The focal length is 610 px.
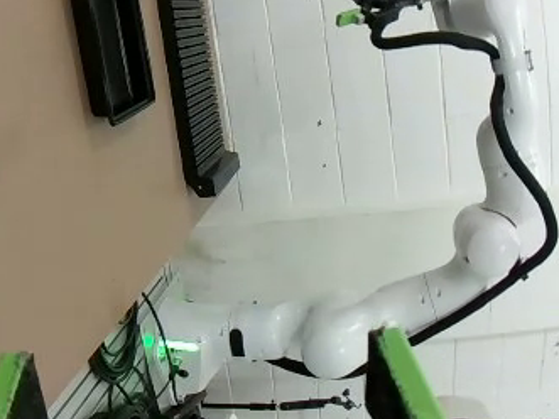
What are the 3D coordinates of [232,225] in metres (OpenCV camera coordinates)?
(-0.173, 0.060, 2.245)

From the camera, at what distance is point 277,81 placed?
6.931 feet

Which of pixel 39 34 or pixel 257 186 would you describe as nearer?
pixel 39 34

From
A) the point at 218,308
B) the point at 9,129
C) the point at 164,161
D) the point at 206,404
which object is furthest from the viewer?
the point at 206,404

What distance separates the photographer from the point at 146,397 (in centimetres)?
108.3

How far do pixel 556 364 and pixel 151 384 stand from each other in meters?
1.811

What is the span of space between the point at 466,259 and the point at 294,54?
128.2 centimetres

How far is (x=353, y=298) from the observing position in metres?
1.158

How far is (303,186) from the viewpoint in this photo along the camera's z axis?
86.53 inches

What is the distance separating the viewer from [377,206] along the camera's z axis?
217.5 cm

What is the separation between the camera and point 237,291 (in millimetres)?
2300

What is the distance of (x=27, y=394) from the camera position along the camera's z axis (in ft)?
0.404

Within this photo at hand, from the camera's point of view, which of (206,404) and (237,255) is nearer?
(237,255)

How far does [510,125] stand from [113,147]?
0.619 metres

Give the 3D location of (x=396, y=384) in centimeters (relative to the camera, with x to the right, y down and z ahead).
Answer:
(2.4, 3.6, 12.0)

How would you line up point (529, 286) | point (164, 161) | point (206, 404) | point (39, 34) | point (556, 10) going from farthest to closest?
point (206, 404), point (529, 286), point (556, 10), point (164, 161), point (39, 34)

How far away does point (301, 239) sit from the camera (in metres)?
2.209

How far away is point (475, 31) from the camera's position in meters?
0.960

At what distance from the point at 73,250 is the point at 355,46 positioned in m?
1.624

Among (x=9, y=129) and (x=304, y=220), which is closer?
(x=9, y=129)

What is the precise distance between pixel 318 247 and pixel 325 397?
2.129 feet

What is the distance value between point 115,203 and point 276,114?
4.855 ft

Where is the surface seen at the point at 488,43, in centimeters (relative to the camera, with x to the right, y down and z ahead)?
(34.6, -26.5, 93.6)
